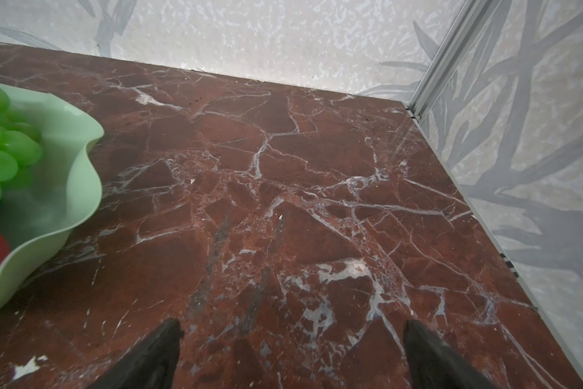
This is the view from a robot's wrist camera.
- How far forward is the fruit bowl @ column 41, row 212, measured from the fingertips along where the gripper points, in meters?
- 0.102 m.
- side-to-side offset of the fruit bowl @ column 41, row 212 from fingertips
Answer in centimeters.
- Left by 20.2 cm.
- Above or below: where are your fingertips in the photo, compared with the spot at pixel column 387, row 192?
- Below.
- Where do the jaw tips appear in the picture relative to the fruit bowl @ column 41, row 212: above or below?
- Below.
